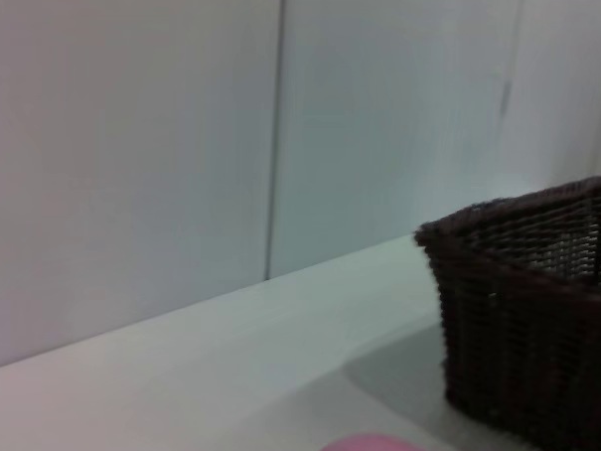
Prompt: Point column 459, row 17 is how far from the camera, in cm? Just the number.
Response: 63.7

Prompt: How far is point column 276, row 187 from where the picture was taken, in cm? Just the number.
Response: 53.2

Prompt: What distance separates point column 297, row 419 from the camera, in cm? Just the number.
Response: 38.1

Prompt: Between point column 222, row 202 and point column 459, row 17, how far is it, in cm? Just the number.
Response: 33.4

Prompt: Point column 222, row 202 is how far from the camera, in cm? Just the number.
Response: 49.4

